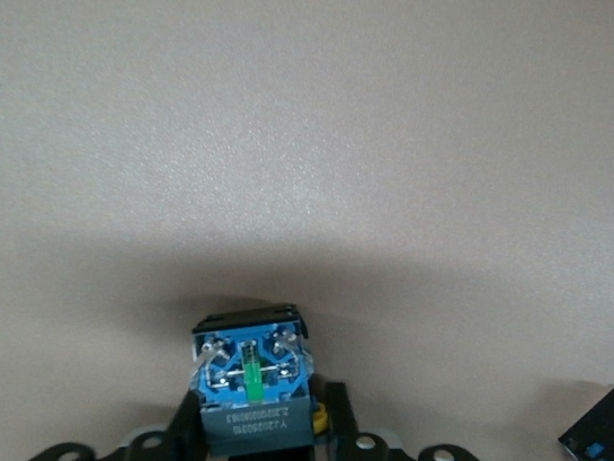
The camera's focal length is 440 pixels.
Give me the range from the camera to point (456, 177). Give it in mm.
Somewhere near 162 millimetres.
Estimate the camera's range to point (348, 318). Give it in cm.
It's roughly 15.9 centimetres from the lens.
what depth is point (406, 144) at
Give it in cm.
16.0 centimetres.
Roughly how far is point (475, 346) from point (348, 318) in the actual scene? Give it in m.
About 0.049 metres.
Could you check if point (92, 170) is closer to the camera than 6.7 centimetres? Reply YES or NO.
NO
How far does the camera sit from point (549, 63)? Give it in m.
I'd say 0.165 metres.
